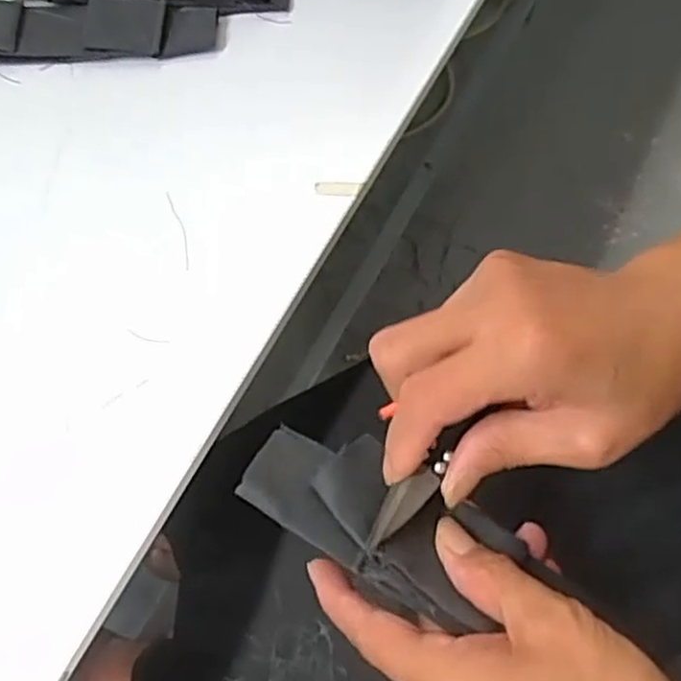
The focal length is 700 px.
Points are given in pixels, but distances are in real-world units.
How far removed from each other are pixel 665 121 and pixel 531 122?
0.843ft

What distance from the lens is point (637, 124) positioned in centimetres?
136.4

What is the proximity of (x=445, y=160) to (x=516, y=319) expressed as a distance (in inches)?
45.29

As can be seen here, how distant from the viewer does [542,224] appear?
1.315 m

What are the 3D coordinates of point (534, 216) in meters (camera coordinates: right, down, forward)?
(0.356, -0.232, 1.319)

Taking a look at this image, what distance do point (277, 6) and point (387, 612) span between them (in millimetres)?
386

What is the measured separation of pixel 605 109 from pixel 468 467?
4.260 feet

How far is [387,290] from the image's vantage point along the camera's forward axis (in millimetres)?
1217

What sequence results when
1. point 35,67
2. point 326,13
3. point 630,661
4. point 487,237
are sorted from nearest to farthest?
1. point 630,661
2. point 35,67
3. point 326,13
4. point 487,237

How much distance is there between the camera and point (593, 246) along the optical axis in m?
1.297

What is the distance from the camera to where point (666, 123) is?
1374 millimetres

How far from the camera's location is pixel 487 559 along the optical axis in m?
0.261

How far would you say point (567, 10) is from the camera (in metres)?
1.383

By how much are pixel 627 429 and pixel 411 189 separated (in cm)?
98.7

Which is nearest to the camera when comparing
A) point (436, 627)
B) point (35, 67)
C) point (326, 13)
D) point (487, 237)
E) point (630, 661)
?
point (630, 661)

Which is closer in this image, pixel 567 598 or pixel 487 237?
pixel 567 598

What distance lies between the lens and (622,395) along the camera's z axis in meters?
0.232

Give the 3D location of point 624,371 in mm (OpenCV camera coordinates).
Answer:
(88, 9, 230)

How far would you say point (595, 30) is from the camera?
1.379 m

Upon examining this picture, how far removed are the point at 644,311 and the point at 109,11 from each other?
0.397 m

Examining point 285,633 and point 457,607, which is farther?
point 285,633

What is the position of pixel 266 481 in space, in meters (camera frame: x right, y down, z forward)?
(-0.029, 0.053, 0.273)
